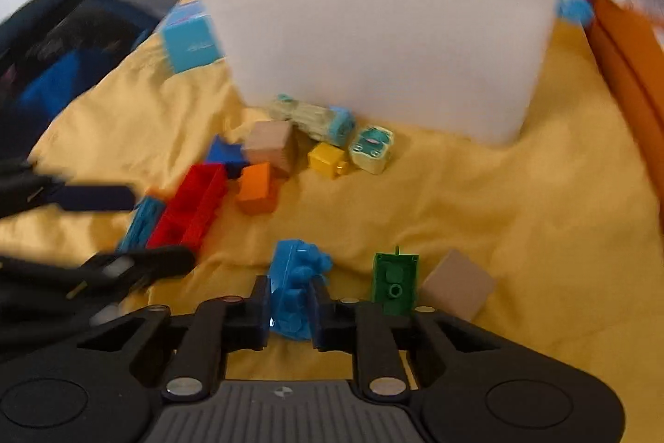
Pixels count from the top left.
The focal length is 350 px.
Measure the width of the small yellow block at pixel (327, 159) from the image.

The real width of the small yellow block at pixel (327, 159) is roughly 20 millimeters.

